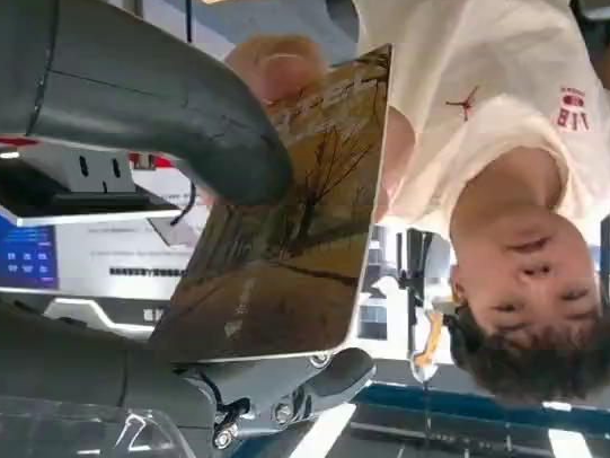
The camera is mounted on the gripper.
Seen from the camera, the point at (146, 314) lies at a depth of 5.38 metres.
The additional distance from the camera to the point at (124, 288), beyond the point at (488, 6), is 4.80 metres.
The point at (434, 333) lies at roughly 1.77 metres from the camera.
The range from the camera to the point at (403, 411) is 3.51 metres.
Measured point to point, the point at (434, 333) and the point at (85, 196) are 1.27 metres apart.
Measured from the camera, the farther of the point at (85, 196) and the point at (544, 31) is the point at (85, 196).
